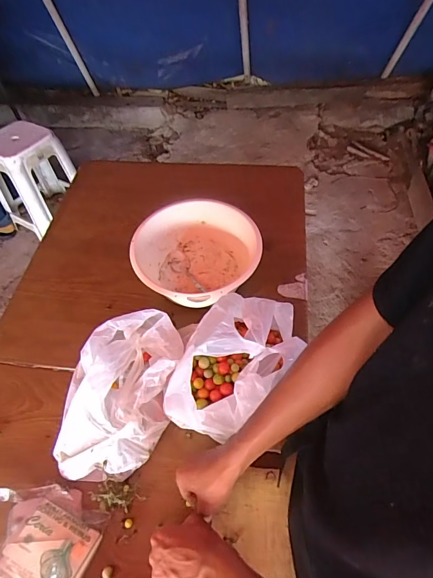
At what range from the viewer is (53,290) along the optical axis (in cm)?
79.6

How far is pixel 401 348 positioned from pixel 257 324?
0.279 metres

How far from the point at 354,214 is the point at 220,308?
171.6 centimetres

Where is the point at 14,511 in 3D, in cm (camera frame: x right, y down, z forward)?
(-30.0, 32.9, 55.9)

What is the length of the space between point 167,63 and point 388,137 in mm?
1447

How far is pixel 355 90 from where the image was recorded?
8.009ft

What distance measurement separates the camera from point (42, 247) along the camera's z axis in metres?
0.862

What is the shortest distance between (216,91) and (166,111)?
374mm

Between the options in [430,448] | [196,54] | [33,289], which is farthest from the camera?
[196,54]

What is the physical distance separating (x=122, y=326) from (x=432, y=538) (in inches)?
18.95

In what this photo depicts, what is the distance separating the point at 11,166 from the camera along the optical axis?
5.368ft

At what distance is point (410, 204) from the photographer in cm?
200.2

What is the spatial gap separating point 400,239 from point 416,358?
1813 millimetres

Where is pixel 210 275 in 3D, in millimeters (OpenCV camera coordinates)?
(-13, -28, 792)

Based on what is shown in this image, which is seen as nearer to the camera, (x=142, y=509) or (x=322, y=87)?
(x=142, y=509)

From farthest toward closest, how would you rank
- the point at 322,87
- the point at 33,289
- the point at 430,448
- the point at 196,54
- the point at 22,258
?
the point at 322,87 → the point at 196,54 → the point at 22,258 → the point at 33,289 → the point at 430,448

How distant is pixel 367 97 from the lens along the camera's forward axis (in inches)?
95.63

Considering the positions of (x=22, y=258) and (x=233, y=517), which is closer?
(x=233, y=517)

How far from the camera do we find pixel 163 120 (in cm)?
259.1

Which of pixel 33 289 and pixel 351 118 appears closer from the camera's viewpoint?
pixel 33 289

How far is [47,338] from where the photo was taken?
0.732 metres

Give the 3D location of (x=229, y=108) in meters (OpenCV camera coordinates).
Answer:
(0.085, -1.219, 2.549)

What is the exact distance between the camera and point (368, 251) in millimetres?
1845
